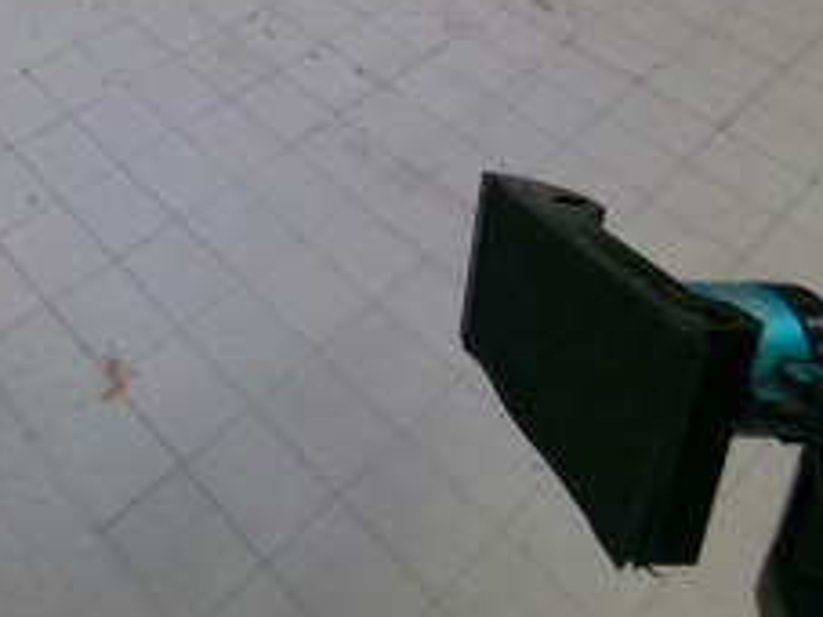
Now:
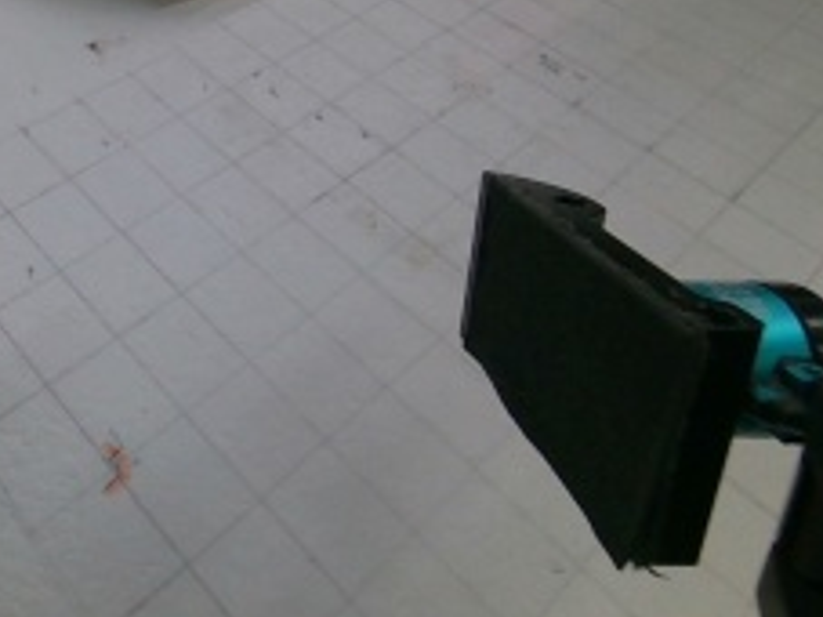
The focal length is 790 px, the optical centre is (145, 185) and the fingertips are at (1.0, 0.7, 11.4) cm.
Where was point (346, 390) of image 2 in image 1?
[337, 306]
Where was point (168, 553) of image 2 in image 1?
[164, 454]
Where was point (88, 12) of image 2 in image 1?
out of view
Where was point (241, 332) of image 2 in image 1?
[236, 254]
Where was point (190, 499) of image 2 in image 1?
[185, 406]
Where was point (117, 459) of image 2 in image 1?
[115, 370]
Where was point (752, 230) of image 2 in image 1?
[739, 156]
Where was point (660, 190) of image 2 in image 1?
[649, 121]
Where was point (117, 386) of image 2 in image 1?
[116, 305]
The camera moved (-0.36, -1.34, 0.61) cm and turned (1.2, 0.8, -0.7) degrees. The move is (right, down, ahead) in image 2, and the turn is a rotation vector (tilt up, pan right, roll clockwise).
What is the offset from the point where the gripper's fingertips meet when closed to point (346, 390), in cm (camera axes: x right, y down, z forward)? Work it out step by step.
In image 1: (337, 306)
Lens distortion: small
Corrected for the turn = (337, 306) rotated by (-1.2, -0.8, 0.7) degrees = (324, 325)
Shift in y = 325 - 390 = -65 px
Pixels from centre = 325 - 185 = 140 px
Depth = (focal length * move down - pixels from centre * move ahead) / shift = (790 * (-1.34) - 140 * 0.61) / (-65) = (-1058.6 - 85.4) / (-65) = -1144 / (-65) = 17.6 cm
Right of the camera = (x - centre x) * depth / focal length = (346 - 145) * 17.6 / 790 = 4.5 cm
Down from the camera = (y - centre y) * depth / focal length = (390 - 185) * 17.6 / 790 = 4.6 cm
From the fingertips = (right, down, depth) - fingertips = (4.5, 4.6, 17.6) - (1.0, 0.7, 11.4) = (3.5, 3.9, 6.2) cm
If I closed now, would that point be between the fingertips? no
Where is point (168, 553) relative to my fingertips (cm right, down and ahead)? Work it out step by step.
In image 1: (164, 454)
Lens distortion: small
Corrected for the turn = (164, 454) rotated by (-1.2, -0.8, 0.7) degrees = (150, 473)
Shift in y = 473 - 553 = -80 px
Pixels from centre = 473 - 185 = 288 px
Depth = (focal length * move down - pixels from centre * move ahead) / shift = (790 * (-1.34) - 288 * 0.61) / (-80) = (-1058.6 - 175.68) / (-80) = -1234.28 / (-80) = 15.4 cm
Right of the camera = (x - centre x) * depth / focal length = (168 - 145) * 15.4 / 790 = 0.4 cm
Down from the camera = (y - centre y) * depth / focal length = (553 - 185) * 15.4 / 790 = 7.2 cm
From the fingertips = (right, down, depth) - fingertips = (0.4, 7.2, 15.4) - (1.0, 0.7, 11.4) = (-0.6, 6.5, 4.0) cm
If I closed now, would that point be between the fingertips? no
